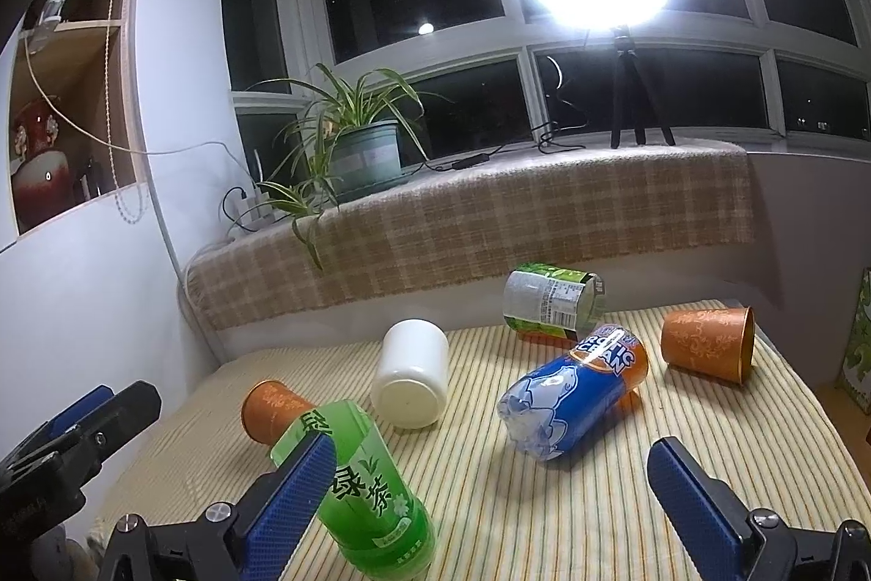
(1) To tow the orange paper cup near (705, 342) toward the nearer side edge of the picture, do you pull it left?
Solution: No
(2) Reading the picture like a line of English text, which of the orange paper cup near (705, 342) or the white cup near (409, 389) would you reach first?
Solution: The white cup
